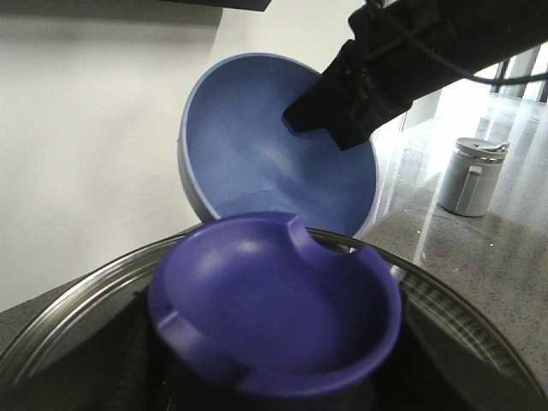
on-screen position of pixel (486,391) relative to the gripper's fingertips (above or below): below
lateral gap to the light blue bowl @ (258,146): 0.4 inches to the left
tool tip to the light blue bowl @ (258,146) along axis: 9.2 inches
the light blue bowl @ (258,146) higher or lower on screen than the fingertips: higher
